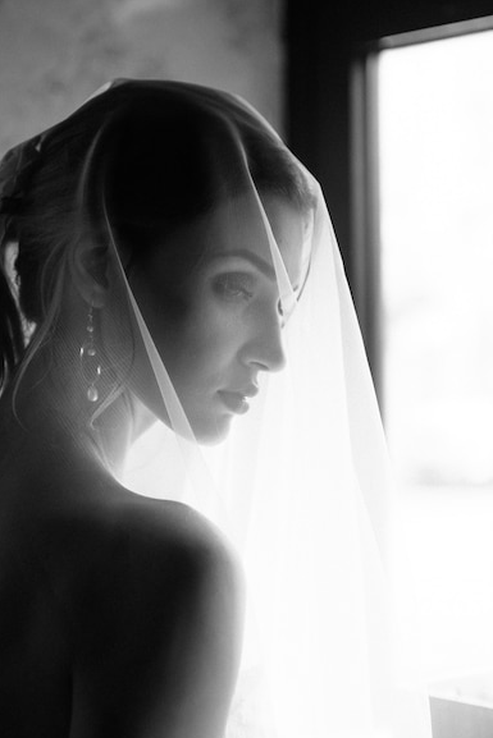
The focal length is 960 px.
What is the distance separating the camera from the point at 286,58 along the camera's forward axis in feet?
6.15

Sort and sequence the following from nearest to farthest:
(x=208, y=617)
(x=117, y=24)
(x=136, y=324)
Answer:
(x=208, y=617), (x=136, y=324), (x=117, y=24)

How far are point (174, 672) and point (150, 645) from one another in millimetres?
21

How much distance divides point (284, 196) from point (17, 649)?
0.38 metres

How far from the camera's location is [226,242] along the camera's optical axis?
705 mm

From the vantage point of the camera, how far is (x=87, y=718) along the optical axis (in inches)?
22.0

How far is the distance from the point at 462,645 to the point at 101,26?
1.20 meters

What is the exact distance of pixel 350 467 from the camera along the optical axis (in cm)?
79

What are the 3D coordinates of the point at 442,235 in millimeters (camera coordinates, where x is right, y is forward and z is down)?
(355, 1751, -242)

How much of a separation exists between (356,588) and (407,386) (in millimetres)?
1061

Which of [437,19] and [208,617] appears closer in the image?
[208,617]

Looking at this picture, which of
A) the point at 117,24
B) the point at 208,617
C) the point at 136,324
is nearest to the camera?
the point at 208,617

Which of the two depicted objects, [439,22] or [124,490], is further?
[439,22]

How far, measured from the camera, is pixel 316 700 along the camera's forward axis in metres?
0.74

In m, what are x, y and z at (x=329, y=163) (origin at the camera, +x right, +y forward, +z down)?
(0.16, 1.82, -0.39)

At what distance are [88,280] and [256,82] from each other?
1212 millimetres

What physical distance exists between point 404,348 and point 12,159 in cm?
109

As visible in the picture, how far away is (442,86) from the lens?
1729 millimetres

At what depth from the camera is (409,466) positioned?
1.81 metres

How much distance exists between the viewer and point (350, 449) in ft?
2.65

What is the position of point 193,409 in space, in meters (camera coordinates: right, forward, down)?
(-0.04, 0.74, 0.03)

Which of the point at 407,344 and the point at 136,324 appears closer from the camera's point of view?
the point at 136,324

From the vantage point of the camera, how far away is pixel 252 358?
73 cm
